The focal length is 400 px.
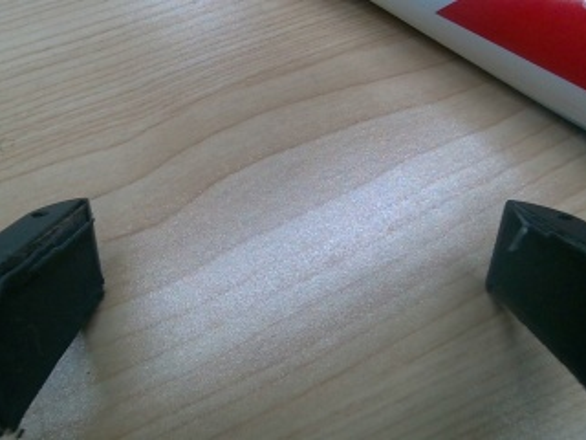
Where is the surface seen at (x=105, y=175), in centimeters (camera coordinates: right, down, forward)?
(-5.1, -1.2, 10.5)

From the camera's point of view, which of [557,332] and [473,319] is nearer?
[557,332]

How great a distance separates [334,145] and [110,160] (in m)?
0.063

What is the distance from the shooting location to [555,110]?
11.8cm

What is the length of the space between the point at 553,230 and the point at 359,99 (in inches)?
2.71

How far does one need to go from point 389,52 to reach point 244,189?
6.7 centimetres

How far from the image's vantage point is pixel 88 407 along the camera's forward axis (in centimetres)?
8.4

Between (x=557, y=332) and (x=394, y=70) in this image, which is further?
(x=394, y=70)

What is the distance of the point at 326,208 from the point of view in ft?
0.350

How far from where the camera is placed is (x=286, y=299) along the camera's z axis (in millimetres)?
97

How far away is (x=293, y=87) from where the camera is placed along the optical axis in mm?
121

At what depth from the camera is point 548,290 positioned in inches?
2.78

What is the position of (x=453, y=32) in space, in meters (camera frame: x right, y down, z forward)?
(0.047, -0.055, 0.119)

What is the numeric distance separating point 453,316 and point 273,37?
9.9 cm

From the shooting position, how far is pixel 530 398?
0.092 m

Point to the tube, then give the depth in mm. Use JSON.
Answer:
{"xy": [559, 63], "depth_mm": 108}

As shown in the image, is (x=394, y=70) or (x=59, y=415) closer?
(x=59, y=415)

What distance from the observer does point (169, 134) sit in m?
0.112
